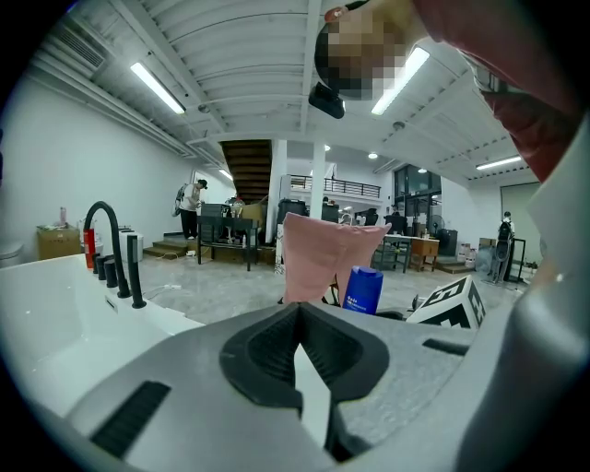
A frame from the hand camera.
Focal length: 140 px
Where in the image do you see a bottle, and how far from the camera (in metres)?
<362, 289>, 0.19 meters
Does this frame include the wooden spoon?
no
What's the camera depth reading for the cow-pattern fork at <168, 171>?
no cow-pattern fork in view
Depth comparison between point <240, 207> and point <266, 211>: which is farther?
point <266, 211>
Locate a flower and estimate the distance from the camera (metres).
not in view
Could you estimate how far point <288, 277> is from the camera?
0.85 meters
